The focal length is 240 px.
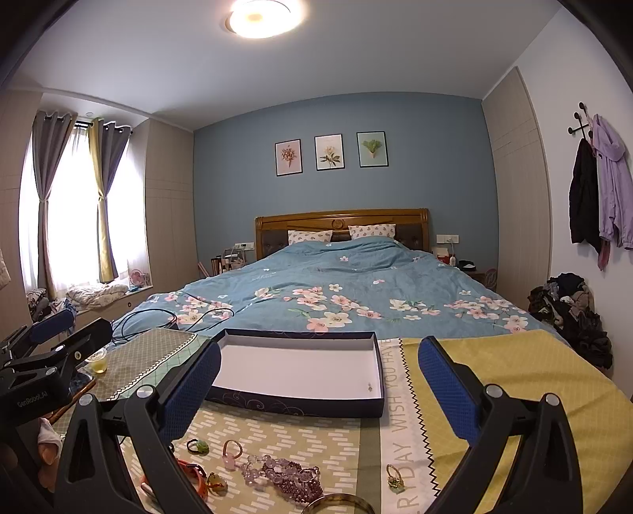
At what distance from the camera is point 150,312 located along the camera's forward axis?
856mm

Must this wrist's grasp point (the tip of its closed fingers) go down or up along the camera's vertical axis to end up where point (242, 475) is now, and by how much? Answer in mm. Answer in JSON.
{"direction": "down", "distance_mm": 160}

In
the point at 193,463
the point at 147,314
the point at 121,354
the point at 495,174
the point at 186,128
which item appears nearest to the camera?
the point at 193,463

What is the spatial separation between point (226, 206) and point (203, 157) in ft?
2.623

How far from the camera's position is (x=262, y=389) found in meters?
0.316

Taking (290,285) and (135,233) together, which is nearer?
(290,285)

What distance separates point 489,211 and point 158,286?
144.01 inches

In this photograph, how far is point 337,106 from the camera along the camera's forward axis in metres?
2.196

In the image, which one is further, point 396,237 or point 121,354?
point 396,237

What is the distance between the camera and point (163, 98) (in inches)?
62.19

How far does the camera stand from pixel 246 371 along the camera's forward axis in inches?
14.31

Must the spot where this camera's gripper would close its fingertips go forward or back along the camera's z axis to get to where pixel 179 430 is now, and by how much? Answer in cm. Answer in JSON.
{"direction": "back", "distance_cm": 7.1}

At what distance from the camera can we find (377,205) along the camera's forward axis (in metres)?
2.332

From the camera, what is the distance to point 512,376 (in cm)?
24.9

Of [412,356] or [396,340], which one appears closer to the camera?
[412,356]

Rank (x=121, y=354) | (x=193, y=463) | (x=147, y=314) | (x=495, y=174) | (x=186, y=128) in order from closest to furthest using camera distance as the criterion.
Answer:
(x=193, y=463) → (x=121, y=354) → (x=147, y=314) → (x=495, y=174) → (x=186, y=128)

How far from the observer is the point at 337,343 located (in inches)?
16.80

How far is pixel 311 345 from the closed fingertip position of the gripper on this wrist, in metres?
0.318

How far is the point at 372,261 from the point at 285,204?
126.1 cm

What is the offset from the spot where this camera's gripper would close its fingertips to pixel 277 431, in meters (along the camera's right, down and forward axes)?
(-0.047, 0.145, 0.106)

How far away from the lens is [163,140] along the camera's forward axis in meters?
2.107

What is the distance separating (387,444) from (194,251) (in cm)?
314.6

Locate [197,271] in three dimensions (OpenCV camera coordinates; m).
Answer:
(-1.563, -0.032, 2.898)

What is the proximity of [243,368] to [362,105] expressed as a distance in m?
2.724

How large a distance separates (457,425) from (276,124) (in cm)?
295.2

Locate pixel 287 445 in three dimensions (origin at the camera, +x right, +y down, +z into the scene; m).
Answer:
(-0.032, 0.185, 0.214)

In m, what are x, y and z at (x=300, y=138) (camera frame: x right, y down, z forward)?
(-0.188, -1.480, 2.355)
